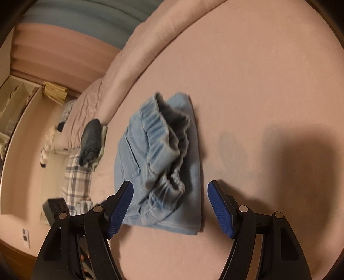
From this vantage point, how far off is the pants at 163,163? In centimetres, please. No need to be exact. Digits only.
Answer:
12
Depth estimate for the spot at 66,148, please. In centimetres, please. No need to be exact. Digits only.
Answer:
84
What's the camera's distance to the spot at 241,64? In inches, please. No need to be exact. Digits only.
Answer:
5
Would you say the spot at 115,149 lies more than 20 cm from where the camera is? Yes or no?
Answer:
yes
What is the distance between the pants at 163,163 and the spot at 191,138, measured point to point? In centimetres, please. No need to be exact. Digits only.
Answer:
5
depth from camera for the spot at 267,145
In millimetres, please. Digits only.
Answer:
81
